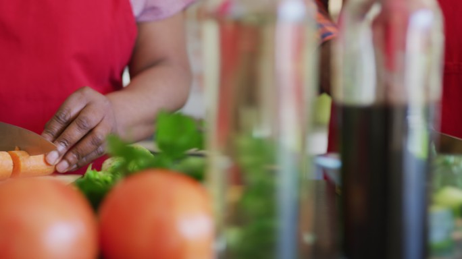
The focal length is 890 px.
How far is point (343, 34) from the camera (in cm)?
80.3
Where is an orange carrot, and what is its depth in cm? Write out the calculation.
Pixel: (30, 164)
Edges: (13, 161), (54, 170)
Size in pixels = sqrt((54 - 13)**2 + (170 - 161)**2) = 42 px
True size ~ 5.5 cm
Depth = focal length * true size / size in pixels = 890 * 5.5 / 42 = 116.5 cm
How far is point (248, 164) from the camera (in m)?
0.762
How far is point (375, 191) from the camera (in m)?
0.779
